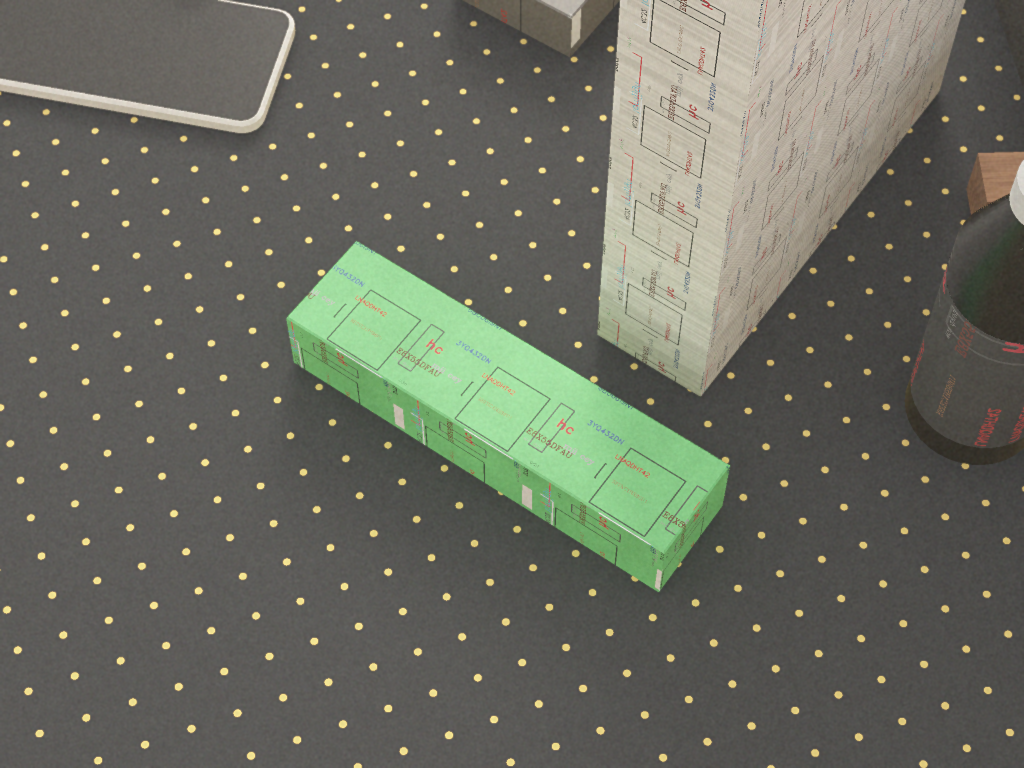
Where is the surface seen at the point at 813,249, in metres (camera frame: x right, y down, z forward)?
(0.134, -0.060, 0.899)

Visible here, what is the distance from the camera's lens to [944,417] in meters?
0.83

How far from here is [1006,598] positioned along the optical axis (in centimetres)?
81.7

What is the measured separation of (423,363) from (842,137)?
7.75 inches

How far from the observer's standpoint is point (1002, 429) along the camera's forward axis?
82.2 centimetres

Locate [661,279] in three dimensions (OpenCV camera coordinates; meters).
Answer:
(0.060, -0.042, 0.813)

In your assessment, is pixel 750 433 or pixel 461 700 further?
pixel 750 433

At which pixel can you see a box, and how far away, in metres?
(509, 414), 0.818 metres

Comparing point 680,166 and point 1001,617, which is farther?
point 1001,617

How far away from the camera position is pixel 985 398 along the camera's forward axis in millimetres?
802

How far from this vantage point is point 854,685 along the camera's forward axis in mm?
797

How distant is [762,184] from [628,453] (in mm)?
122

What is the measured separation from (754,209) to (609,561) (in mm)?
157

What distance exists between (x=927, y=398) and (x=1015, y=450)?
0.157 feet

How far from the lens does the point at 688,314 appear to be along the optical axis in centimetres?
82.0

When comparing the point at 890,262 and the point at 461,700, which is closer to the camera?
the point at 461,700

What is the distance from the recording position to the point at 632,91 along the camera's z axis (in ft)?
2.39

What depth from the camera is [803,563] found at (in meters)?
0.82
